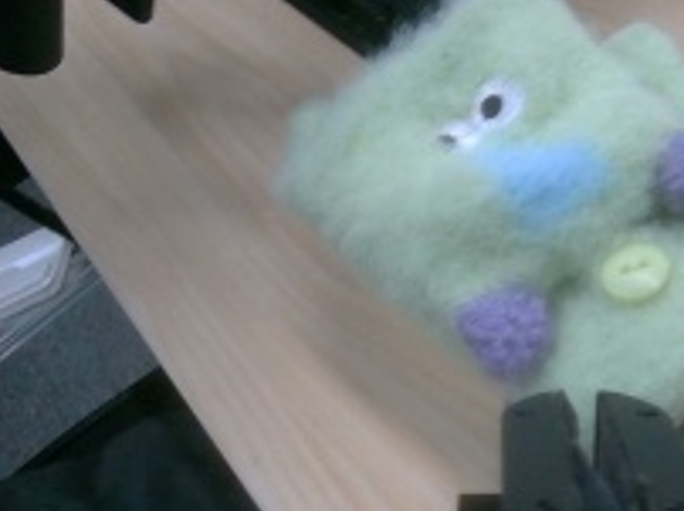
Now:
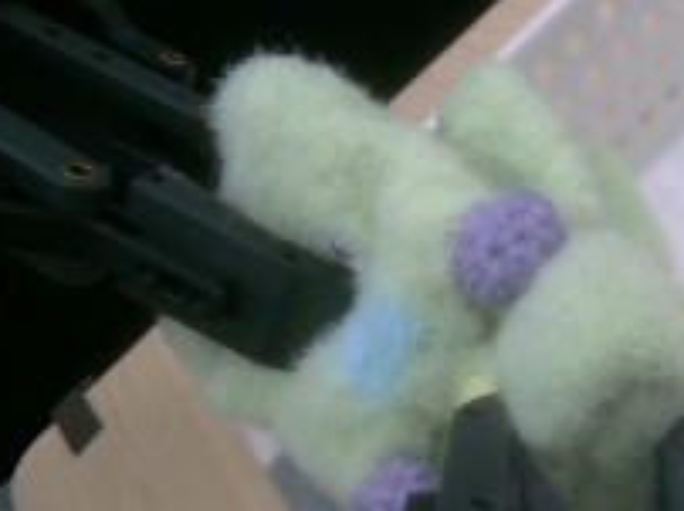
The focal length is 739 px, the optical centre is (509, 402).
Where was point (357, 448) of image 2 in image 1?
moved
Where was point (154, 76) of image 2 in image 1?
out of view
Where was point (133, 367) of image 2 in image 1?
out of view
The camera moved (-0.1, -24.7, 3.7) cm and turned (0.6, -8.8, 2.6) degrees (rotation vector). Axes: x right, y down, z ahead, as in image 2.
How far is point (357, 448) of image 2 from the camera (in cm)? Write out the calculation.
Same point in image 1: it moved, so can't triangulate
Depth ~ 10.0 cm
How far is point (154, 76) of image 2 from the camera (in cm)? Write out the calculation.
Same point in image 1: out of view, so can't triangulate
Depth ~ 16.2 cm
